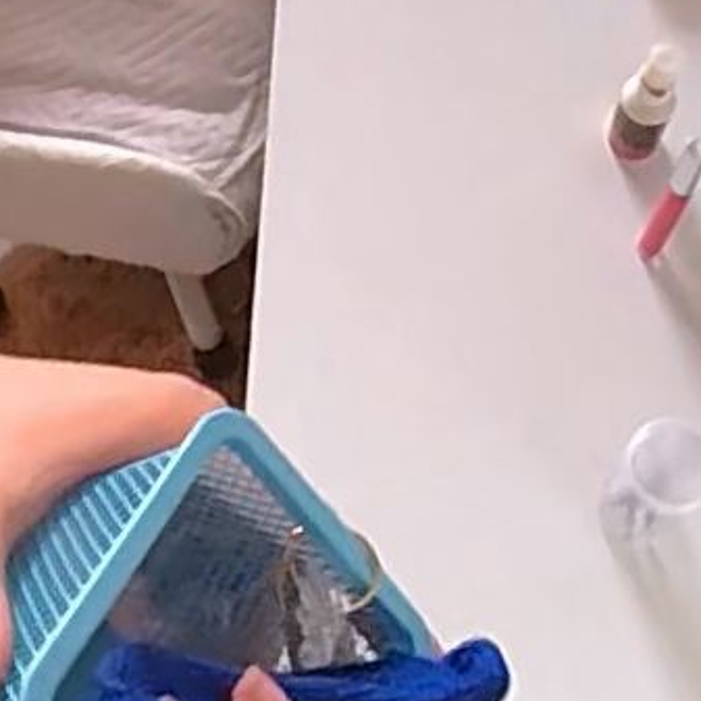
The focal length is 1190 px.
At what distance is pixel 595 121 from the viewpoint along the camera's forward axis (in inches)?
28.58

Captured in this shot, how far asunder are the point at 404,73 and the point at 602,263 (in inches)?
6.78

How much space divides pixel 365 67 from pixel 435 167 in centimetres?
8.0

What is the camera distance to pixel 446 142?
0.735m

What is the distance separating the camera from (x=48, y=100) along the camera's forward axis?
1075 millimetres

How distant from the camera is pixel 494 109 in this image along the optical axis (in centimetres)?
73.6

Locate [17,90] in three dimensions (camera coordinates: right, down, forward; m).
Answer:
(-0.310, -0.241, 1.081)

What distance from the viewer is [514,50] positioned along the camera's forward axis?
74.3 cm

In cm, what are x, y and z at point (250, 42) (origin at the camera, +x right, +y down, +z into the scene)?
(-9.3, -28.7, 108.9)

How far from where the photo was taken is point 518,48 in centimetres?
74.3

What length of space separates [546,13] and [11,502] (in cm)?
59.1

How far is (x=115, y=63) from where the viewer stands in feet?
3.560

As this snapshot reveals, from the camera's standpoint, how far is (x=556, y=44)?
2.434 ft

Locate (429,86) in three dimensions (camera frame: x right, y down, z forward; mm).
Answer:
(50, -167, 743)

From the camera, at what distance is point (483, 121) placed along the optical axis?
0.735m

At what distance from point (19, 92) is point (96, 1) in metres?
0.114

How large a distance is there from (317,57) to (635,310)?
0.818 ft

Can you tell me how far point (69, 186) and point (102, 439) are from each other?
71.7 cm
